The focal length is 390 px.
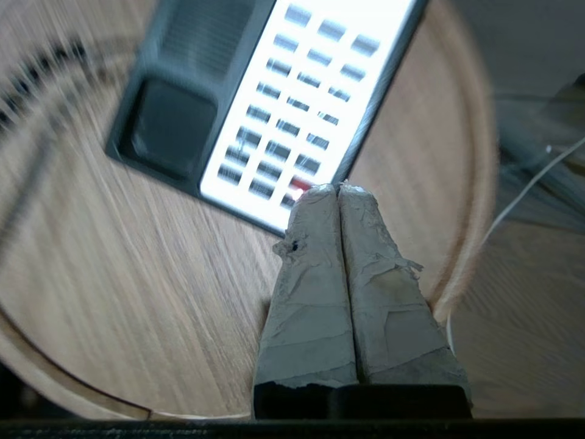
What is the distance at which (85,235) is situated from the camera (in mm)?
284

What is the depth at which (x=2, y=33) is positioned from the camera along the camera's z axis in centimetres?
29.1

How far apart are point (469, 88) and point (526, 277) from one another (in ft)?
2.344

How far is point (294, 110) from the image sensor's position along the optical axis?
9.40 inches

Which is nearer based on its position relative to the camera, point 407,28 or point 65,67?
point 407,28

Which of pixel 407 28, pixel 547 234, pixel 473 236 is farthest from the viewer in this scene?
pixel 547 234

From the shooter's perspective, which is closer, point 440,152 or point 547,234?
point 440,152

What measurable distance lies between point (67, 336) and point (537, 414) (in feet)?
3.156

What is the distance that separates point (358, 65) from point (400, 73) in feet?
0.199

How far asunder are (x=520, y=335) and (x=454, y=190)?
736 mm

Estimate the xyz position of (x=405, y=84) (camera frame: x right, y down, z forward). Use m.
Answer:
(0.081, -0.097, 0.279)

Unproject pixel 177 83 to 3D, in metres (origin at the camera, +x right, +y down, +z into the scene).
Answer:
(-0.071, -0.084, 0.244)

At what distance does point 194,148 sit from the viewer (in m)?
0.250

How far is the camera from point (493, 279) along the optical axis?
839 mm

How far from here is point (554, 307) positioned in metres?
0.833

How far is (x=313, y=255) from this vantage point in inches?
3.80

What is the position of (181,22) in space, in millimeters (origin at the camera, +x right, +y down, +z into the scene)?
(-68, -120, 241)

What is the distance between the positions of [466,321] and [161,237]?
766mm

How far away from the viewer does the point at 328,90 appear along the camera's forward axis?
23.6 cm

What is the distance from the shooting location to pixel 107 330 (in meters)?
0.281

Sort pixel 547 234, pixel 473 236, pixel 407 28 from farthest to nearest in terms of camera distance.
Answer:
1. pixel 547 234
2. pixel 473 236
3. pixel 407 28

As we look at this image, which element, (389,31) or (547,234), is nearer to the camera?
(389,31)

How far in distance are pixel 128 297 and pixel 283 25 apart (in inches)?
8.26
